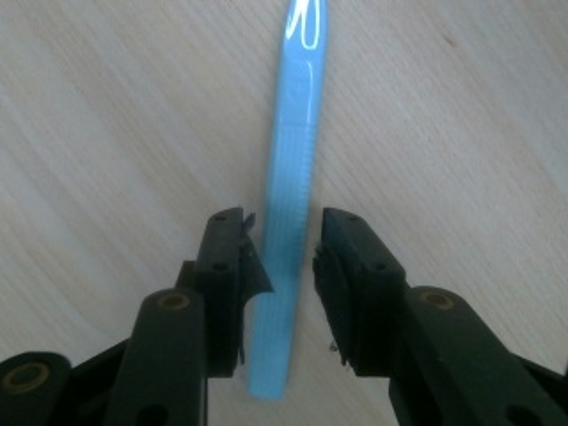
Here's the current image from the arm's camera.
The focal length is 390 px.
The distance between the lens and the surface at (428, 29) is 0.111 m.
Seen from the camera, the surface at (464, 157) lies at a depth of 0.118 m.
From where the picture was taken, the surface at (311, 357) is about 0.131 m away.
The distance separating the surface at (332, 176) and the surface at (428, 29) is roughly 0.048 m.
